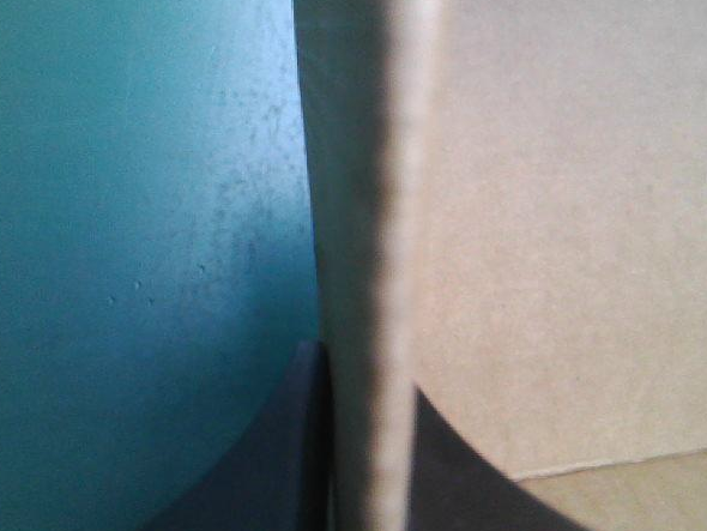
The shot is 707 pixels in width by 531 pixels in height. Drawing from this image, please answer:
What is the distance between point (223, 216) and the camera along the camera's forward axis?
0.971 feet

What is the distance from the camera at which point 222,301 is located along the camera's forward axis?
0.292 meters

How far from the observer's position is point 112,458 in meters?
0.276

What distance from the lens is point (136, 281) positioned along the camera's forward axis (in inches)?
11.23

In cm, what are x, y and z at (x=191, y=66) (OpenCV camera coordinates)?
(-8.3, -10.2, 29.7)

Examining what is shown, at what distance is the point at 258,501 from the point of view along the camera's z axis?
0.068 meters

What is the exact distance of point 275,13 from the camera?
12.11 inches

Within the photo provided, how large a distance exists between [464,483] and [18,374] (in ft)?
0.847

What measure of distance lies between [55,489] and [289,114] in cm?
20.8

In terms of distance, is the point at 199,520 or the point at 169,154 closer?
the point at 199,520

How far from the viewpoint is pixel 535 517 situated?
64mm

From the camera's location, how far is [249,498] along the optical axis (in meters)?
0.069

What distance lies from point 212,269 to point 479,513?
0.797 ft

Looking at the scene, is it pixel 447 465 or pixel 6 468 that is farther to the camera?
pixel 6 468

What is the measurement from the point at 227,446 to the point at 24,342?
0.104 meters

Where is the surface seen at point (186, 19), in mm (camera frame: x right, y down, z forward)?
(-86, -126, 298)

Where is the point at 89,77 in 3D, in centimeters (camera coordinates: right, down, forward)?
(-13.0, -9.3, 28.7)

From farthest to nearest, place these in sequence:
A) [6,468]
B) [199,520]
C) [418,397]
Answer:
[6,468] → [418,397] → [199,520]

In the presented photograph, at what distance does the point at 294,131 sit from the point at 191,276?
9.2 centimetres

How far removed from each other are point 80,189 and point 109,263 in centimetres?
3.8

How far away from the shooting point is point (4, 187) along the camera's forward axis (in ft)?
0.901

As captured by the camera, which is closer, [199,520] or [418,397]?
[199,520]

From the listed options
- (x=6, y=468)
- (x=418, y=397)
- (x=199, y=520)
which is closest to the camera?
(x=199, y=520)
